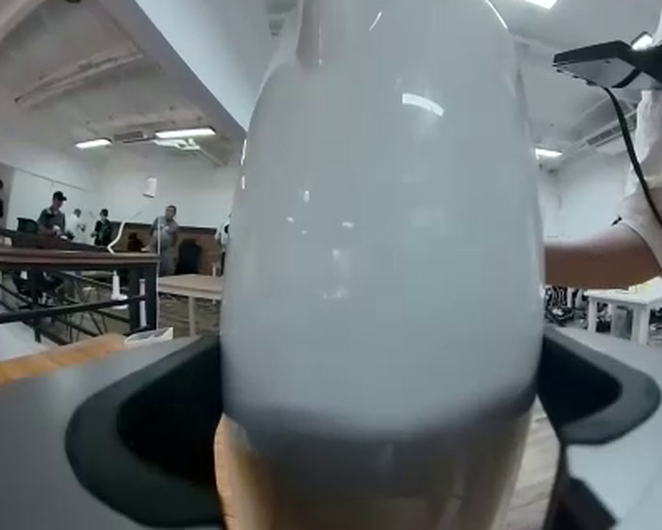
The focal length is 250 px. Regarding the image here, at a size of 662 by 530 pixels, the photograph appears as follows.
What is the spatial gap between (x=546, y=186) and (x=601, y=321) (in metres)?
3.56

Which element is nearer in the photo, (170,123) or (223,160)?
(170,123)

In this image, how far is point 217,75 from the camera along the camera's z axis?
1.57 metres

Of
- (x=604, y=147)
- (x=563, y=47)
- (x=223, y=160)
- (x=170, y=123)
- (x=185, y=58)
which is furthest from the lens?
(x=223, y=160)

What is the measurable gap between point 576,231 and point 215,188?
799.3cm

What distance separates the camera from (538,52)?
64.48 inches

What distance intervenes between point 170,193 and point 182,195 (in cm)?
33.0

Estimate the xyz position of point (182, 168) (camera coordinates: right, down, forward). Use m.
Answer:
(-3.465, -2.041, 5.219)

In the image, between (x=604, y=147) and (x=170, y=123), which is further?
(x=170, y=123)

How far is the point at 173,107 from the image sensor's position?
3858 millimetres

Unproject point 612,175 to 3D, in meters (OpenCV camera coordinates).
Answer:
(5.203, -1.449, 2.697)

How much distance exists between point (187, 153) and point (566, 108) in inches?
302.17

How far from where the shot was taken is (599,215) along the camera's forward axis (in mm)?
3173

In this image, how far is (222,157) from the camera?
5056 millimetres

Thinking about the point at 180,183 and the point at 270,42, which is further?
the point at 180,183

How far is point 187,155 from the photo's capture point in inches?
203.82

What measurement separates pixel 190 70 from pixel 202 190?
172.47 inches

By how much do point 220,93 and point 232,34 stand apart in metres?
0.59

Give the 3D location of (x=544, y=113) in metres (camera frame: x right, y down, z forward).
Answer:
(3.584, -2.485, 2.797)

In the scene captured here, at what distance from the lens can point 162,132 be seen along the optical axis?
3858mm

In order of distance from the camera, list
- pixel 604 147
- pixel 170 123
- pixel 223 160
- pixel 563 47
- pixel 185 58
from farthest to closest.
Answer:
pixel 223 160
pixel 170 123
pixel 604 147
pixel 563 47
pixel 185 58

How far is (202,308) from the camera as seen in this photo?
13.392ft

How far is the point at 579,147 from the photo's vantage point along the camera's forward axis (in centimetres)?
284.3
